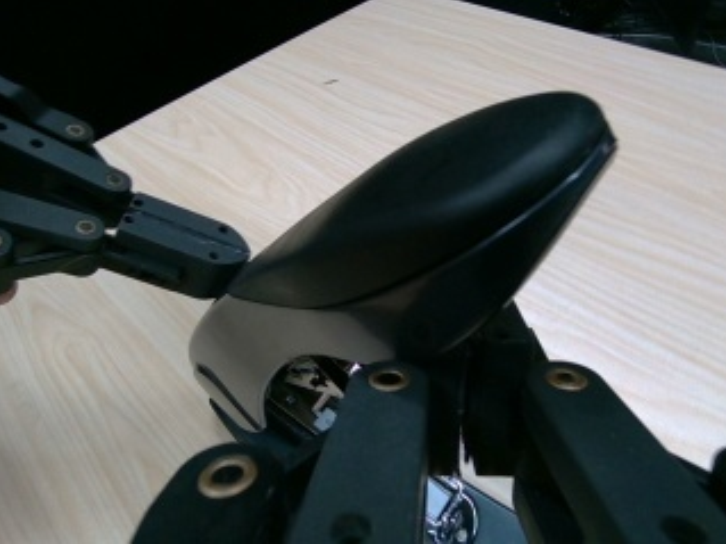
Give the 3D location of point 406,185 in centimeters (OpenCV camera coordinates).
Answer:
(0.7, -1.3, 7.5)

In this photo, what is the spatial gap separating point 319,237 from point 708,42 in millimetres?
1886

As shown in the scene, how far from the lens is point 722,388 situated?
234mm

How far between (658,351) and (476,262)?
0.779 ft

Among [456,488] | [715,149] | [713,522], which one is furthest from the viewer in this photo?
[715,149]

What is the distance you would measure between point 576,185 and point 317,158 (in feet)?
1.168

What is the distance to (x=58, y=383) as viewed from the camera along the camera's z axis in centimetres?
30.2

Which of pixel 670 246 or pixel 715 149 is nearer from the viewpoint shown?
pixel 670 246

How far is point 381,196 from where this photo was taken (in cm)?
7.7

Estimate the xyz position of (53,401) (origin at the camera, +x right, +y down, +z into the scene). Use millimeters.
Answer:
(-174, 73, 294)

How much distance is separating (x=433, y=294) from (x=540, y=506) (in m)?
0.033

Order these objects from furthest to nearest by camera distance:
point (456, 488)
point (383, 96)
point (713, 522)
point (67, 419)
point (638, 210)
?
point (383, 96)
point (638, 210)
point (67, 419)
point (456, 488)
point (713, 522)

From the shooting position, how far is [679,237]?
29.9 centimetres

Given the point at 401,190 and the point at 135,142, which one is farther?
the point at 135,142

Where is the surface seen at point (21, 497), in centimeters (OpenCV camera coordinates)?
(-16.9, 11.2, 26.0)

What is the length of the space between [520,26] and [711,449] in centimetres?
45.0

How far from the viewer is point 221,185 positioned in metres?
0.401

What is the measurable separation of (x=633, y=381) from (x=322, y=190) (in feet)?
0.812

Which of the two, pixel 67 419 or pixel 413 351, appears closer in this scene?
pixel 413 351

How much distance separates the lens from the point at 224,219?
37.4 centimetres

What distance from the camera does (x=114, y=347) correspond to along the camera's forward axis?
31.2 centimetres

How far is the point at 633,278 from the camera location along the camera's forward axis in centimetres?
28.5

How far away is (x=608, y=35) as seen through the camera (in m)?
1.559
